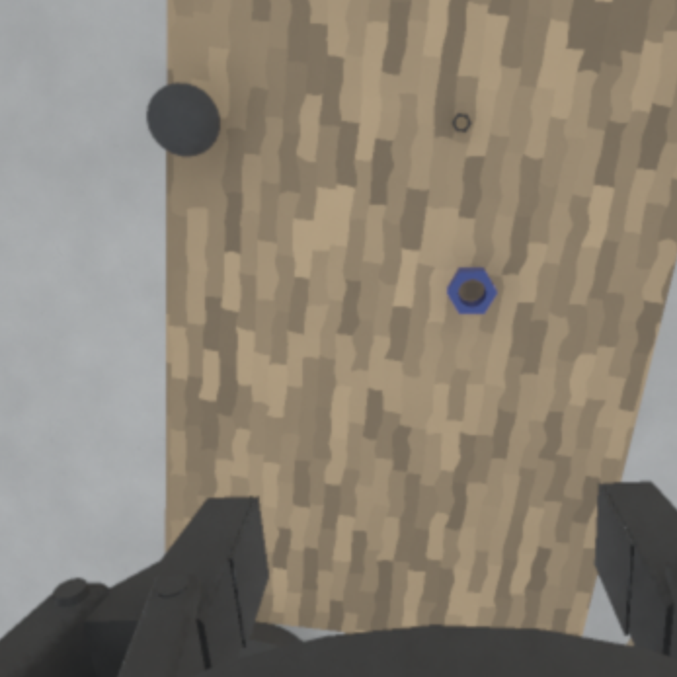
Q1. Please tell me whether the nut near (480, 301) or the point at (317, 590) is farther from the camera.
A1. The point at (317, 590).

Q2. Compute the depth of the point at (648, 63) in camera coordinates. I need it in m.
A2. 0.334 meters.

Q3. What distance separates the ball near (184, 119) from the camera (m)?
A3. 0.342 meters.

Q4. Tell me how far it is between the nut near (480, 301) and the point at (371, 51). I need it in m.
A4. 0.152 meters.

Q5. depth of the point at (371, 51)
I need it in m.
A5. 0.353 meters.

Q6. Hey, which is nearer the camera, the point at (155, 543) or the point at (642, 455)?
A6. The point at (642, 455).

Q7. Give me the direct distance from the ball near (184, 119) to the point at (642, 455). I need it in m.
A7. 0.340 meters.

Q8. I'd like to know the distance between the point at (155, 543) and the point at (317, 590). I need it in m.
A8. 0.120 meters.

